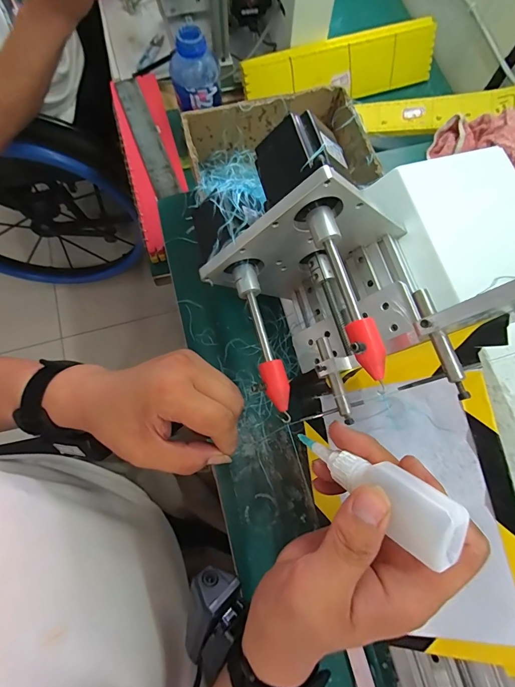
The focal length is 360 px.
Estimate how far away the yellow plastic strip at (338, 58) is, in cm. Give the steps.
Edges: (244, 92), (433, 48)
Actual size ≈ 33.6 cm
Apparent size = sqrt((433 - 244)^2 + (92 - 48)^2) = 194 px
Depth = focal length * actual size / apparent size = 360 * 33.6 / 194 = 62.4 cm
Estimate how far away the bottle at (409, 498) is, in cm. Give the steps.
Edges: (298, 434), (461, 553)
Actual size ≈ 11.7 cm
Apparent size = sqrt((461 - 298)^2 + (553 - 434)^2) = 202 px
Depth = focal length * actual size / apparent size = 360 * 11.7 / 202 = 20.9 cm
